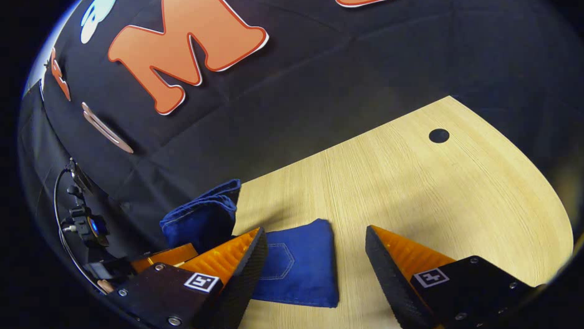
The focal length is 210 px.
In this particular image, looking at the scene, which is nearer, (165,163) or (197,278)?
(197,278)

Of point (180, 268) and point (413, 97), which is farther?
point (413, 97)

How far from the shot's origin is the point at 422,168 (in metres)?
0.401

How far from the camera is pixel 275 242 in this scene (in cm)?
46.6

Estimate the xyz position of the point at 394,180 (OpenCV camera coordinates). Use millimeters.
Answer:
(240, 47, 429)

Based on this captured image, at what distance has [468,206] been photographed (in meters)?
0.264

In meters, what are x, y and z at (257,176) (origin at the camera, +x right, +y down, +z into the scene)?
(-0.125, 0.053, 0.728)

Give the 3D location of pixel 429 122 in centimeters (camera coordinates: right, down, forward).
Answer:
(41.3, -13.5, 48.7)

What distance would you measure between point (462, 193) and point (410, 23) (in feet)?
1.473

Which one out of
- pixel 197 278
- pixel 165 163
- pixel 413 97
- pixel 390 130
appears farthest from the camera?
pixel 165 163

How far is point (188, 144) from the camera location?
1.890 feet

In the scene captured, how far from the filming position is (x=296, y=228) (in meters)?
0.462

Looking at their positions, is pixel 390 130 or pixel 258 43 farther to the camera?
pixel 390 130

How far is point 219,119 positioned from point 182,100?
121 millimetres

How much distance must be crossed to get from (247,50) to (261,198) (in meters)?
0.507

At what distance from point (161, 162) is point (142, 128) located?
18.4 centimetres

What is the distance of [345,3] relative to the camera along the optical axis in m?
0.267

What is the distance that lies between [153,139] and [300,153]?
512 mm

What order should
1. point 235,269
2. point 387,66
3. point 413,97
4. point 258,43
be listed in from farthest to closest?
point 413,97 → point 387,66 → point 258,43 → point 235,269

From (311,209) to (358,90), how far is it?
0.369 metres

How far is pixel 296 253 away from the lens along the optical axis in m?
0.410

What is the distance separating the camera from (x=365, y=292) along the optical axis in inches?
10.71

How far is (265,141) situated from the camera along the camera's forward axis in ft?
1.919
